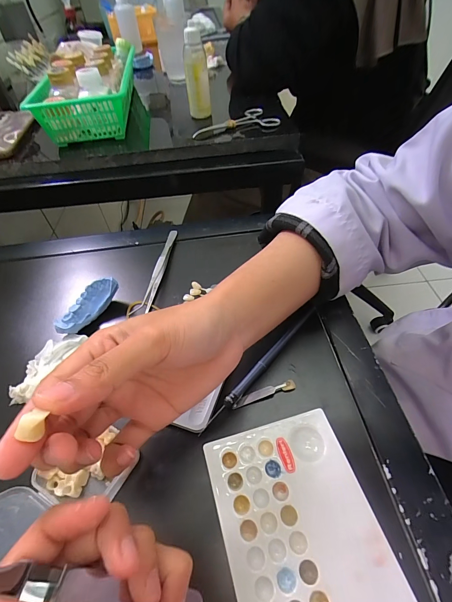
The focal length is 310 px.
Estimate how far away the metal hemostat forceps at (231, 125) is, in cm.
44.9
